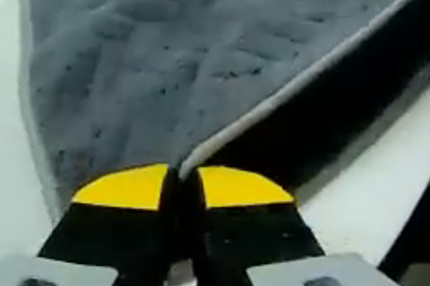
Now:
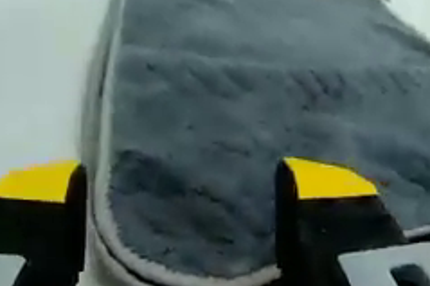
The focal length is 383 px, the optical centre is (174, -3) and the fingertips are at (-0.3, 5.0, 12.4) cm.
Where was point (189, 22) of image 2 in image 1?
out of view
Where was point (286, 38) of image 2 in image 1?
out of view
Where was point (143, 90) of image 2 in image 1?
[57, 83]
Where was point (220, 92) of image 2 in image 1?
[122, 37]
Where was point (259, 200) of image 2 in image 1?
[183, 132]
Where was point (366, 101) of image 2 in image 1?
out of view
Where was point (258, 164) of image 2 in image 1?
[178, 92]
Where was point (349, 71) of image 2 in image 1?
out of view
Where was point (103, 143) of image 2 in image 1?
[41, 155]
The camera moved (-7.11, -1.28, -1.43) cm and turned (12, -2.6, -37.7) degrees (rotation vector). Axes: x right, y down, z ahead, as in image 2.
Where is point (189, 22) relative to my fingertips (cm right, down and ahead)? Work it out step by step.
Match in image 1: out of view, so can't triangulate
Depth by eye: about 32.7 cm
Right of the camera = (x - centre x) * depth / focal length = (189 - 174) * 32.7 / 383 = 1.3 cm
Down from the camera = (y - centre y) * depth / focal length = (22 - (-3)) * 32.7 / 383 = 2.1 cm
Offset = (right, down, depth) - fingertips = (1.3, 2.1, 32.7) - (-0.3, 5.0, 12.4) = (1.6, -2.9, 20.3) cm
Is that point where the fingertips would close? no
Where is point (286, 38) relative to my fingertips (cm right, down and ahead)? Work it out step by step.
Match in image 1: out of view, so can't triangulate
Depth by eye: about 32.7 cm
Right of the camera: about 10.0 cm
Down from the camera: about 3.7 cm
Offset = (right, down, depth) - fingertips = (10.0, 3.7, 32.7) - (-0.3, 5.0, 12.4) = (10.3, -1.3, 20.3) cm
Is that point where the fingertips would close? no
